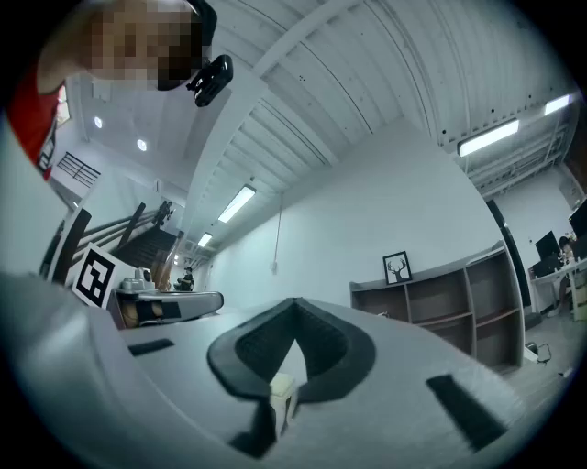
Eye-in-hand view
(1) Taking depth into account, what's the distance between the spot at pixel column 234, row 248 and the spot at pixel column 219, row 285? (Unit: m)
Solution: 0.96 m
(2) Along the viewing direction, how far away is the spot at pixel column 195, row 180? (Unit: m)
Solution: 1.83 m
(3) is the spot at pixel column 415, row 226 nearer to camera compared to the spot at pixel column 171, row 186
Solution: yes
